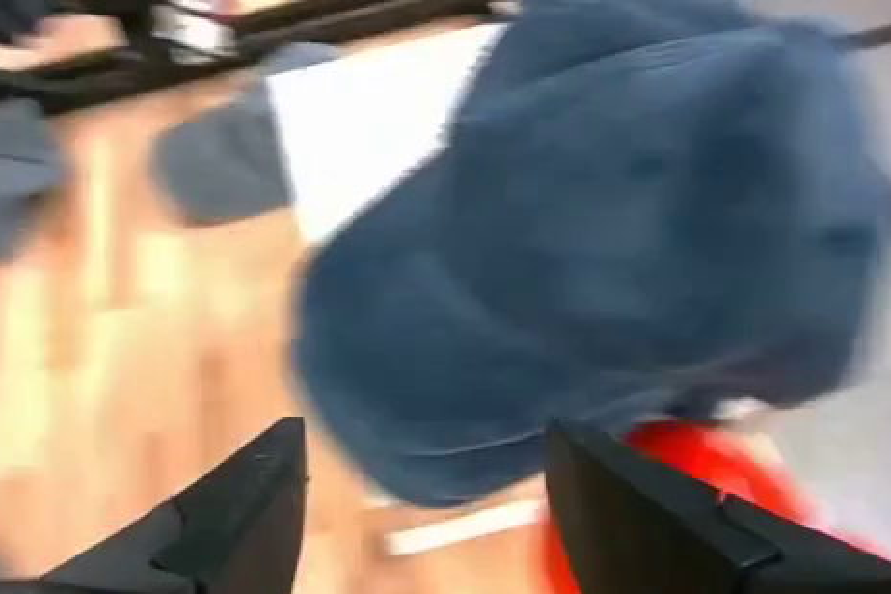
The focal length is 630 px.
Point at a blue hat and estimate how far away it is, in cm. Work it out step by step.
Pixel: (608, 270)
Opposite edges: (299, 312), (867, 144)
Apparent size = √((867 − 299)² + (312 − 144)²) = 592 px
True size ≈ 20.5 cm
Depth = focal length × true size / apparent size = 630 × 20.5 / 592 = 21.8 cm
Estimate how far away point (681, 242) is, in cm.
20.0
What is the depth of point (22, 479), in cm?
49.5
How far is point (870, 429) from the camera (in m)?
1.318
